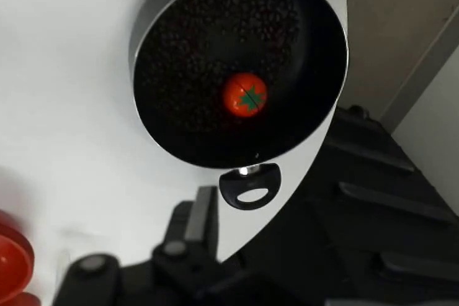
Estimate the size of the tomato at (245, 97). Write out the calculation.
Real span ≈ 5.9 cm
Edges: (245, 72), (245, 117)
Span in pixels = 117 − 72 = 45 px
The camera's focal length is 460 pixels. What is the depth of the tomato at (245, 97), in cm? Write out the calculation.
Depth = focal length × real span ÷ span in pixels = 460 × 5.9 ÷ 45 = 60.3 cm
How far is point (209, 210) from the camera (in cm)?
13.7
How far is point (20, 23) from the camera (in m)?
0.502
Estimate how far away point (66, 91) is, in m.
0.559
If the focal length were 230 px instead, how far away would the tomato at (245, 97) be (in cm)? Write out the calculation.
Depth = focal length × real span ÷ span in pixels = 230 × 5.9 ÷ 45 = 30.2 cm
